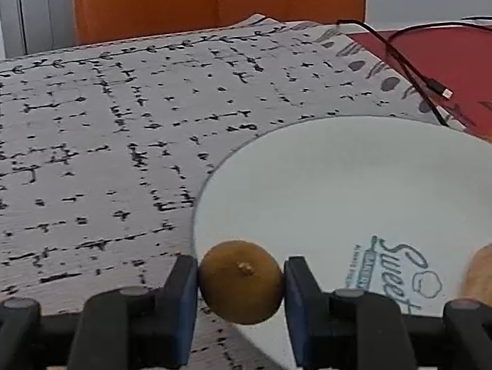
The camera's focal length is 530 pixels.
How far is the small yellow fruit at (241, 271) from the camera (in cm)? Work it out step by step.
Physical size ≈ 2.3 cm
Endpoints: (241, 240), (241, 324)
Apparent size = 324 - 240 = 84 px
Depth = focal length × physical size / apparent size = 530 × 2.3 / 84 = 14.5 cm
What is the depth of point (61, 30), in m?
1.630
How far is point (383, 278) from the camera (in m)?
0.254
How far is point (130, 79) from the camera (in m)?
0.428
